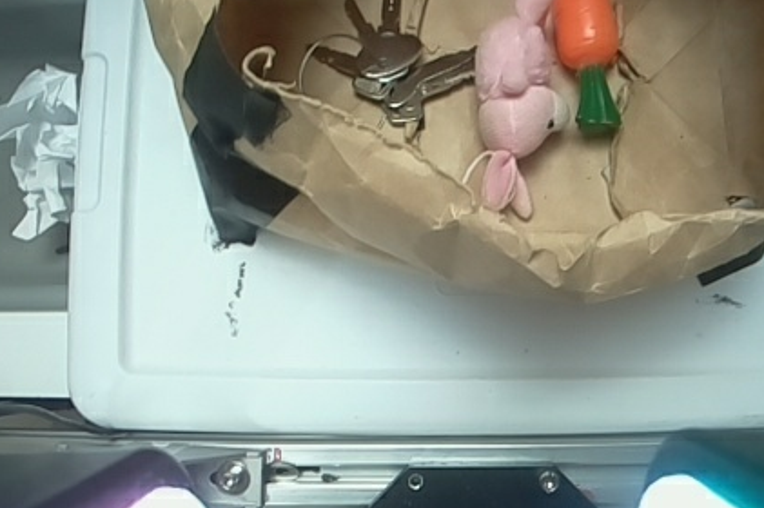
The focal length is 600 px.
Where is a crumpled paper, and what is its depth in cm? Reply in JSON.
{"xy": [40, 149], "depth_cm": 32.4}
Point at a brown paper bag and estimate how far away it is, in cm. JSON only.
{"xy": [576, 258], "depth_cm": 17.5}
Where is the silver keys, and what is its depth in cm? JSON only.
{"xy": [385, 57], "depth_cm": 29.4}
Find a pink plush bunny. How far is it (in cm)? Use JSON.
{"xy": [516, 86], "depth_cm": 26.3}
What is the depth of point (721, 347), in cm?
28.6
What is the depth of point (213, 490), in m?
0.282
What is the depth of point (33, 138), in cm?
32.4
